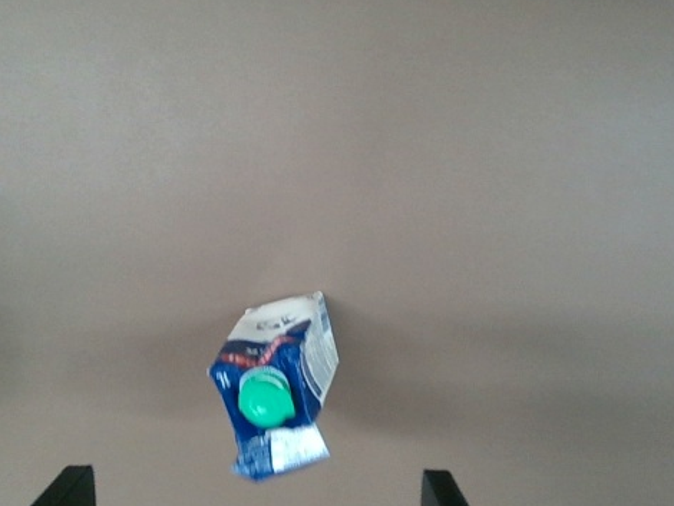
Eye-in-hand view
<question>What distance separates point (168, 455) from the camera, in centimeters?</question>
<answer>53.4 cm</answer>
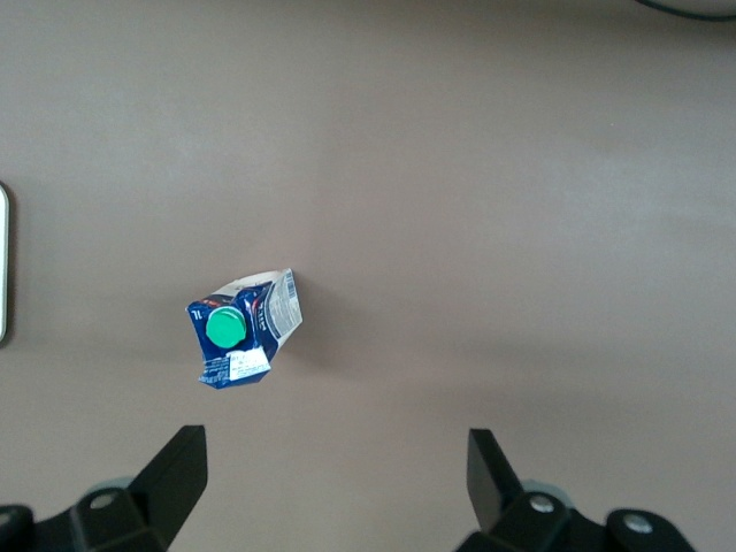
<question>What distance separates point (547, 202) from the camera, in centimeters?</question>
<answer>56.0 cm</answer>
